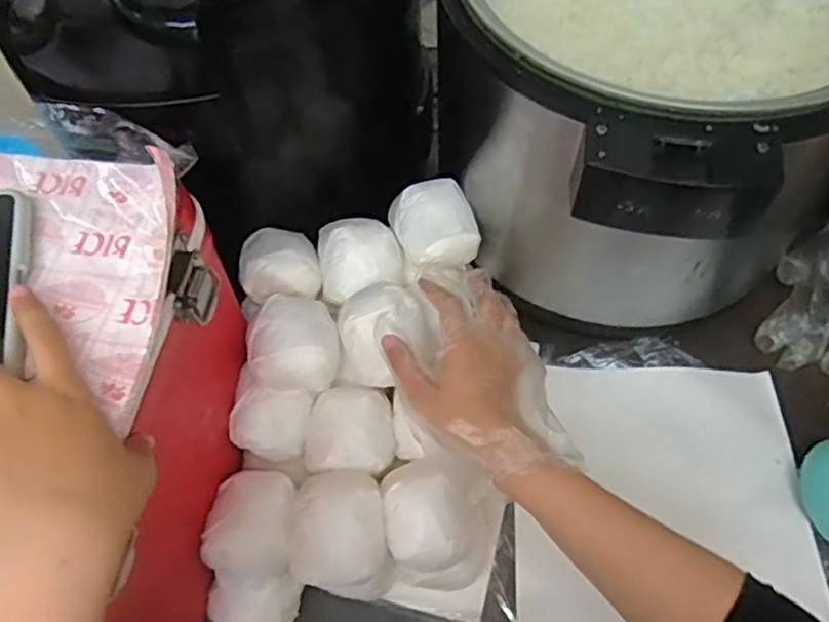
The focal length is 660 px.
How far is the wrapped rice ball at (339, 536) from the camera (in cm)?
49.6
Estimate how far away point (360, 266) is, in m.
0.57
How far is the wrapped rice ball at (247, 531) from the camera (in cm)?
51.4
